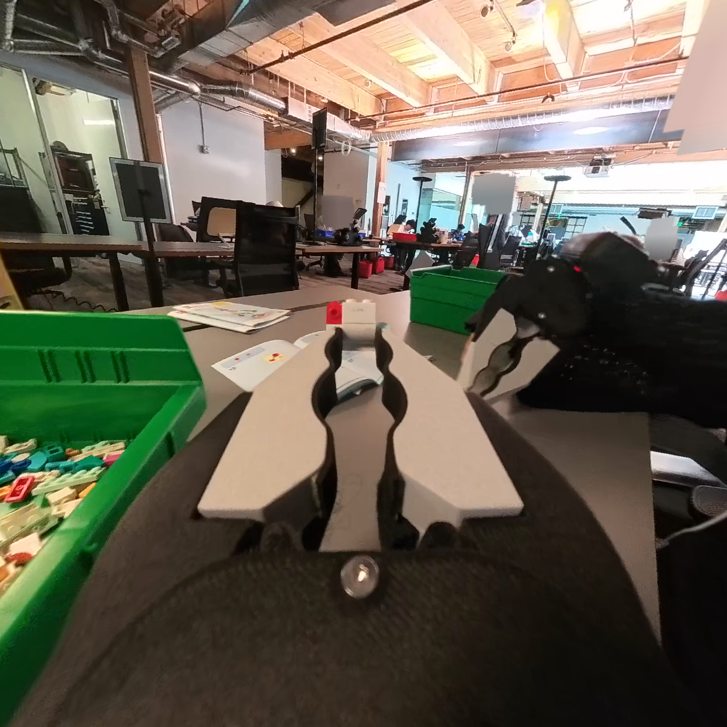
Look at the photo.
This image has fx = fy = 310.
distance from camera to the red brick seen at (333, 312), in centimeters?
The depth is 15.5cm.
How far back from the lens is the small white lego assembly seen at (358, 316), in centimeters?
Around 14.9cm.
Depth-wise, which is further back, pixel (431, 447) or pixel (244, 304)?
Pixel (244, 304).
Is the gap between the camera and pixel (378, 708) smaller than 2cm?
no
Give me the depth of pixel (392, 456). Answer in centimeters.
Approximately 7.6cm.
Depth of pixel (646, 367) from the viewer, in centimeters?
35.0cm.
